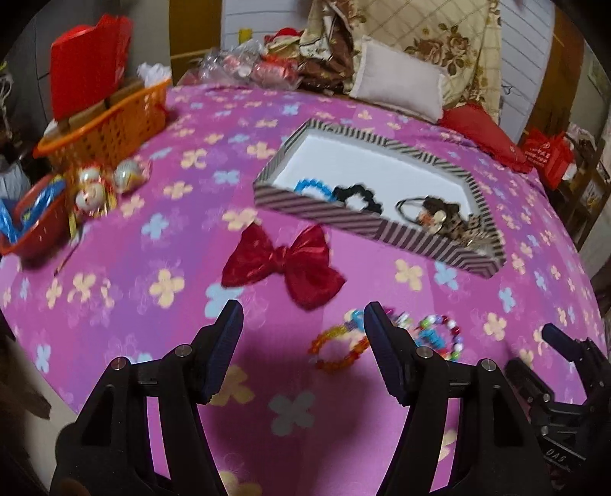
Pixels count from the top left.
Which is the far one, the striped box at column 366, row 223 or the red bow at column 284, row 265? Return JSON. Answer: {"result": "striped box"}
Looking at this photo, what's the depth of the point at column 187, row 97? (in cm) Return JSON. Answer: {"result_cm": 51.3}
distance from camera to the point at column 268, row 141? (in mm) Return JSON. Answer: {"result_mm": 387}
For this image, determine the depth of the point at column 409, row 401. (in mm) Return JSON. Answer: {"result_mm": 62}
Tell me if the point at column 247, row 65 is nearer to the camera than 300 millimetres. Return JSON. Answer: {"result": false}
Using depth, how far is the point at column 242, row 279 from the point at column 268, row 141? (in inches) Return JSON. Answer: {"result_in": 11.2}
